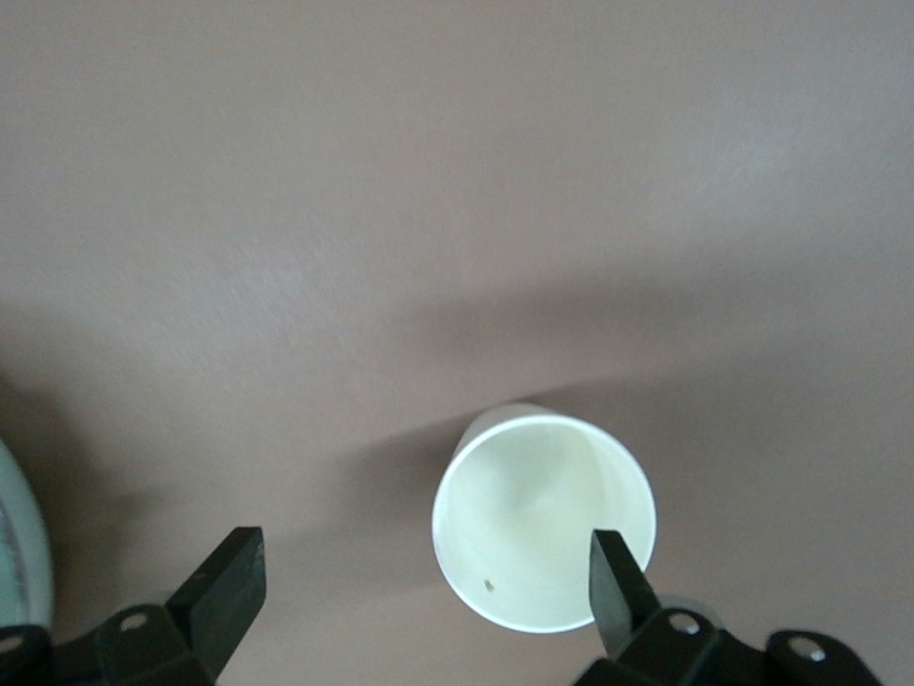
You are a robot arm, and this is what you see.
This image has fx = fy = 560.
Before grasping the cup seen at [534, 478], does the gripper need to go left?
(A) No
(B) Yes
(A)
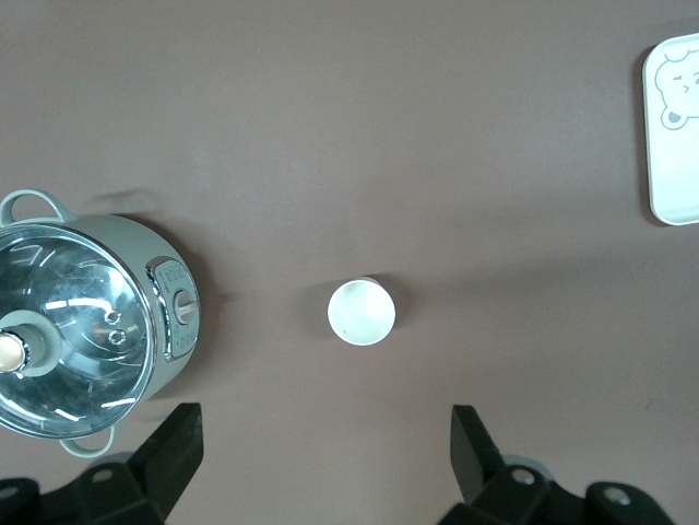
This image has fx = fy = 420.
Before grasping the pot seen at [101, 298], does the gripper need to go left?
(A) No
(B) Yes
(B)
